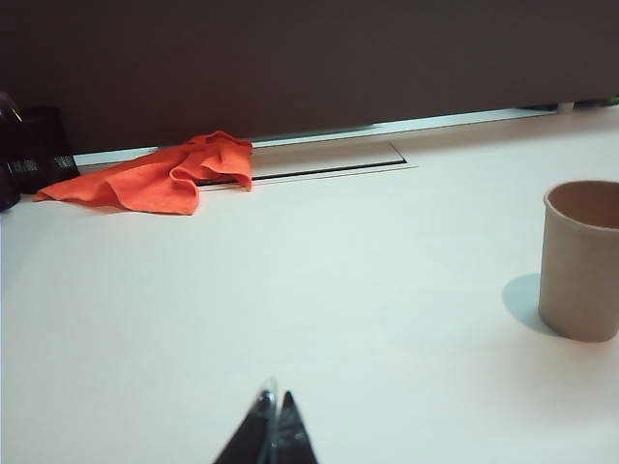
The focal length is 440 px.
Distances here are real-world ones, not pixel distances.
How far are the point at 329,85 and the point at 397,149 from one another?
0.141m

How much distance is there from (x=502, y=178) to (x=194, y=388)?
0.432m

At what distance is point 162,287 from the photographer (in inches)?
15.47

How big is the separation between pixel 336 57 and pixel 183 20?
0.214m

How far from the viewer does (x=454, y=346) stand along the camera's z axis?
0.307 metres

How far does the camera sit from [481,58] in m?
0.668

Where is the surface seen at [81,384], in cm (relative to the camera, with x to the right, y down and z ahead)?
(-16.1, 10.3, 30.1)

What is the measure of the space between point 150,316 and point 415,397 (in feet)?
0.715

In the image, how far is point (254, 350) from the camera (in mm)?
318

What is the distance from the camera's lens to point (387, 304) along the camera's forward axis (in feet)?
1.155

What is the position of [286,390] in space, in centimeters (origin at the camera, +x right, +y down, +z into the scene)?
(-2.0, 10.2, 28.5)

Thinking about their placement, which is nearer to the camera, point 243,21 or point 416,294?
point 416,294

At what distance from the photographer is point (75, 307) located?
37.7 centimetres

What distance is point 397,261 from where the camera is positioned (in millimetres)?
402

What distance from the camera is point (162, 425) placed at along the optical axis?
0.880ft

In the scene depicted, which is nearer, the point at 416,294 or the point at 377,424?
the point at 377,424

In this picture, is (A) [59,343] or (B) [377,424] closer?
(B) [377,424]
